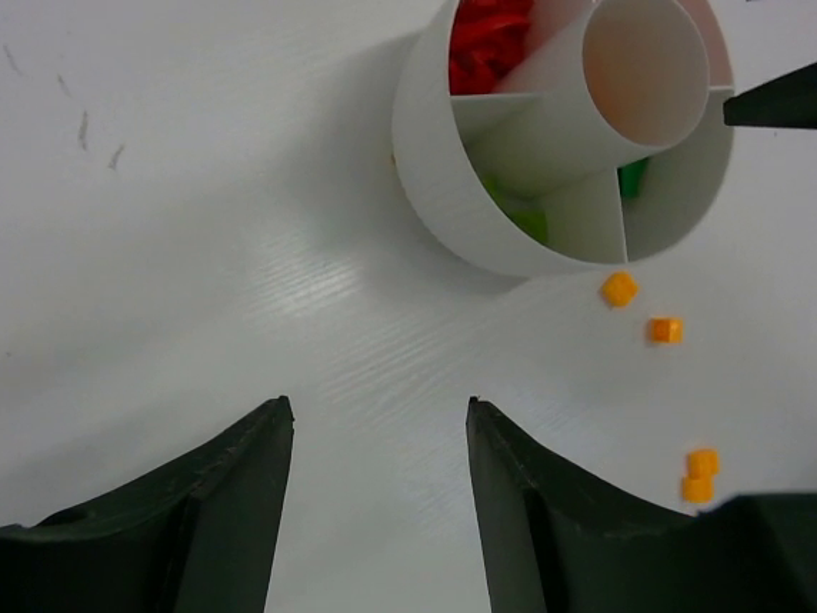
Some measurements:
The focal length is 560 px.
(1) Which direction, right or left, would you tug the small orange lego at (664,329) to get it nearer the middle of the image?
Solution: Left.
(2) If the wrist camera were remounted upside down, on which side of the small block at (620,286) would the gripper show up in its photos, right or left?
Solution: Right.
